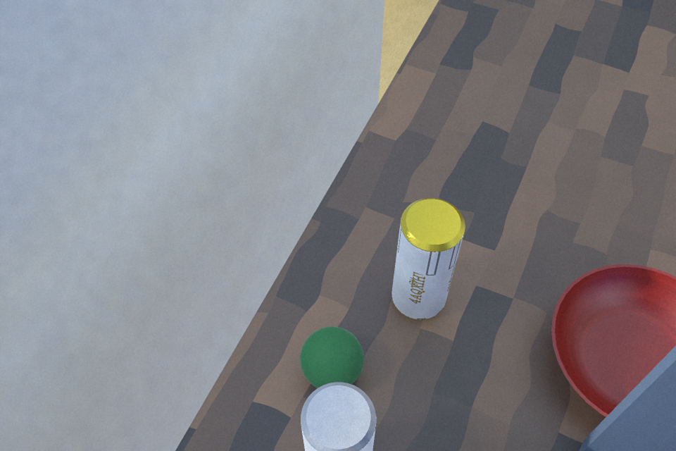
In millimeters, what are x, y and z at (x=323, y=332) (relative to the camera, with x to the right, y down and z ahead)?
(-13, 93, 616)

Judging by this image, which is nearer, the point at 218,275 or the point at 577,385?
the point at 577,385

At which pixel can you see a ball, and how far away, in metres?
(332, 356), 0.599 metres

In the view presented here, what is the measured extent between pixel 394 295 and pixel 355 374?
0.10 metres

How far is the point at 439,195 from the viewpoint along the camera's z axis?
75.9 centimetres

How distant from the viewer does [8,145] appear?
1.946 feet

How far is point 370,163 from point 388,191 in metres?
0.04

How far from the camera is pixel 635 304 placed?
677mm

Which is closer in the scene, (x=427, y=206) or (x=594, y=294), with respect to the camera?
(x=427, y=206)

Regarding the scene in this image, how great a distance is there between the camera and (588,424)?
0.62m

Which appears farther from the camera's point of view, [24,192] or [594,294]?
[594,294]

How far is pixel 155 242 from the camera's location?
896 mm

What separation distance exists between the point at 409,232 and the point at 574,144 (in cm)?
31.9

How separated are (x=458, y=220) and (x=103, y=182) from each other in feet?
1.26

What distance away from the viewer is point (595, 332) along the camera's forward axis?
2.185ft

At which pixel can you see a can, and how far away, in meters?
(426, 256), 0.577 meters

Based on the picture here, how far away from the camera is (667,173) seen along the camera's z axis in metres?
0.77

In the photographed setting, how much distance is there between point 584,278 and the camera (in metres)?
0.66

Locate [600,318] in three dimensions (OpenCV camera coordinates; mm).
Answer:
(250, 88, 673)
